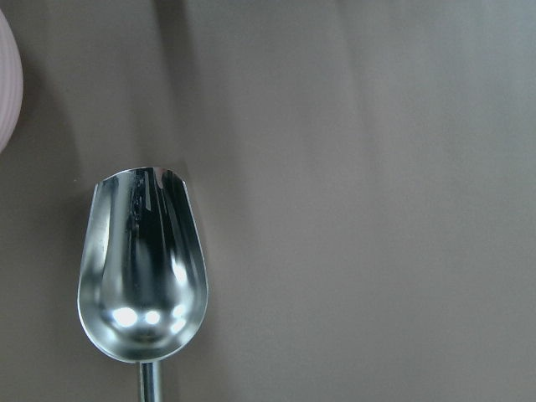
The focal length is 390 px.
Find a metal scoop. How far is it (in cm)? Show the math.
Pixel: (144, 289)
Endpoints: (79, 284), (207, 284)
Size in the image = 207 - 79 = 128 px
True size ≈ 9.5 cm
Distance from the camera = focal length × true size / size in the image = 390 × 9.5 / 128 = 28.9 cm
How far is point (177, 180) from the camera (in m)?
0.307
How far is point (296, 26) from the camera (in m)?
0.319
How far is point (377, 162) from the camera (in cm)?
33.1
